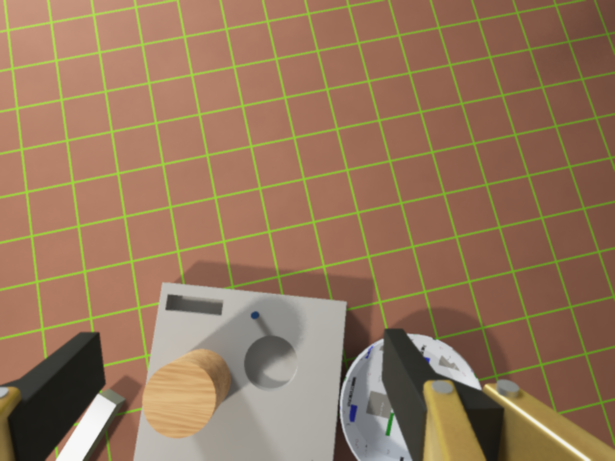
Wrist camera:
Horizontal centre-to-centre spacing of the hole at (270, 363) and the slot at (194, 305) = 0.077 m
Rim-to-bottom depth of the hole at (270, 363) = 0.009 m
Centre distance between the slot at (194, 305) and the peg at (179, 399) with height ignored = 0.058 m
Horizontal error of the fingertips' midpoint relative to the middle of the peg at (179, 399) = 0.076 m
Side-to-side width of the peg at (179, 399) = 0.047 m
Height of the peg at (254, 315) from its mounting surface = 0.010 m
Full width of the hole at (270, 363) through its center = 0.042 m
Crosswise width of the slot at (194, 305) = 0.013 m
